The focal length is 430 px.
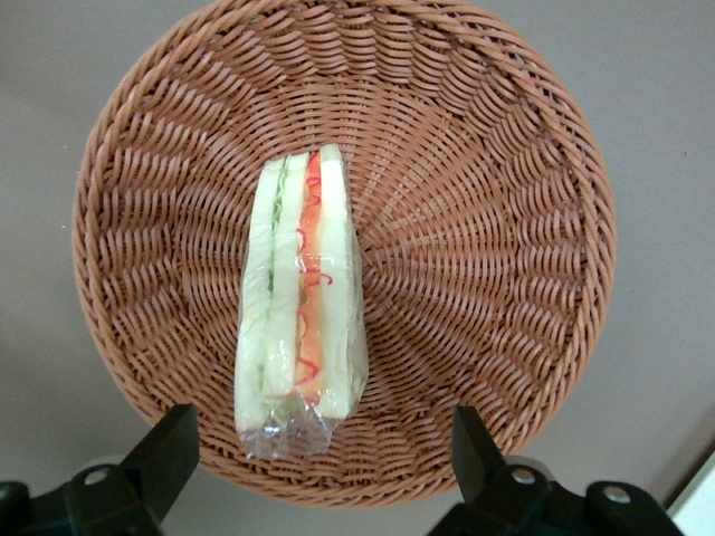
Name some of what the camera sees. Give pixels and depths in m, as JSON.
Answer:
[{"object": "reddish-brown wicker basket", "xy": [491, 223], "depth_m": 0.264}]

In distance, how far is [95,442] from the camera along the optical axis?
32.6 cm

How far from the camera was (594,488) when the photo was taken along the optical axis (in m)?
0.10

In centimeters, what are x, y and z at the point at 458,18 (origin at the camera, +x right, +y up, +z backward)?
(4.6, 12.0, -20.3)

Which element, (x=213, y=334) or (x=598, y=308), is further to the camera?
(x=213, y=334)

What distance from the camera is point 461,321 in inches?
10.79

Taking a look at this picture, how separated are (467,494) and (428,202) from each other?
0.17m

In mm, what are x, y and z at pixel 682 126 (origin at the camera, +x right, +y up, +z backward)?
(194, 89, -260)

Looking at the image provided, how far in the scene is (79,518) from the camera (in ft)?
0.29

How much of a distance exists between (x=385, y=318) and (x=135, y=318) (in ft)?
0.50

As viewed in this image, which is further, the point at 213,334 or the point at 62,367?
the point at 62,367

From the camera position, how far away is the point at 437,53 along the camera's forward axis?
0.22 meters

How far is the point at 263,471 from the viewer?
270 mm

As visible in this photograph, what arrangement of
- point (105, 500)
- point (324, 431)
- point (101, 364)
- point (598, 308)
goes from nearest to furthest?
point (105, 500) < point (324, 431) < point (598, 308) < point (101, 364)

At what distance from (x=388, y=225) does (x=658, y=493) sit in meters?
0.28

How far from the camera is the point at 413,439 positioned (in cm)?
27.4

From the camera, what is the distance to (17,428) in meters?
0.33

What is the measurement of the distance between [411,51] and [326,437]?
0.19 m
